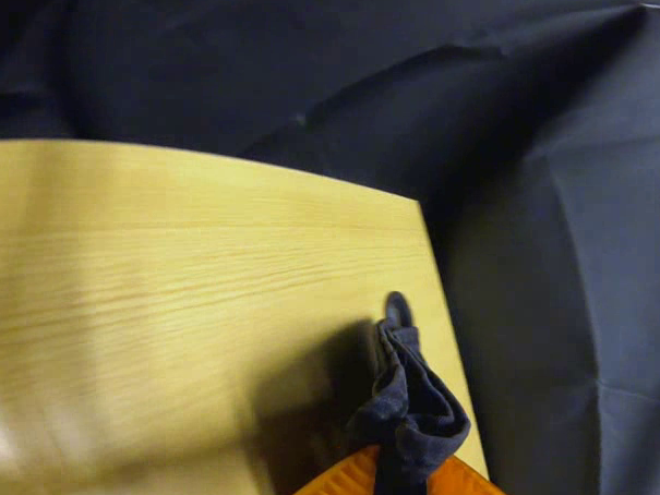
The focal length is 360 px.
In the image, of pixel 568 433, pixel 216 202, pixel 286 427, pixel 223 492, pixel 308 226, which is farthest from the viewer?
pixel 568 433

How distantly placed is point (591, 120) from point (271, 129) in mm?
492

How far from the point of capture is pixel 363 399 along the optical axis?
23.0 centimetres

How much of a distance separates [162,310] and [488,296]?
15.72 inches

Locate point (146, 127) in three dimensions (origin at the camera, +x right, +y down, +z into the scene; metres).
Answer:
(-0.336, -0.255, 0.530)

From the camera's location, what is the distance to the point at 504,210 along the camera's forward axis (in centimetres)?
41.1

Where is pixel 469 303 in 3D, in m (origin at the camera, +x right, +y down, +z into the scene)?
(0.188, 0.084, 0.437)

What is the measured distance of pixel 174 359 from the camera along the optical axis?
0.454ft

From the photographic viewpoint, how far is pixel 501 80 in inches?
16.28

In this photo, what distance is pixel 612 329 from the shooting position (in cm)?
31.1

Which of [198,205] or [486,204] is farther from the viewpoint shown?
[486,204]

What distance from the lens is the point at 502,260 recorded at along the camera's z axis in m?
0.410

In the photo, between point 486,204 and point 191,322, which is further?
point 486,204

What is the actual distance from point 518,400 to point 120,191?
500 mm

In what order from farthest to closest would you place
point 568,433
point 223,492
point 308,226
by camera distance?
point 568,433, point 308,226, point 223,492

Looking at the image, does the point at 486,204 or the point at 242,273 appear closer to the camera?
the point at 242,273

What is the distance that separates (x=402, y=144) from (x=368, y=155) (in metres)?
0.060

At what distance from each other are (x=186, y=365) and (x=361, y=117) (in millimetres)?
513

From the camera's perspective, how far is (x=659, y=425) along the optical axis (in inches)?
9.57

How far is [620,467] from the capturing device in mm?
261

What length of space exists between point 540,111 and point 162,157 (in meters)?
0.452

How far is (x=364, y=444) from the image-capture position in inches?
4.81

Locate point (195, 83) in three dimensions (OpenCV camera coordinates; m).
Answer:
(-0.228, -0.304, 0.474)
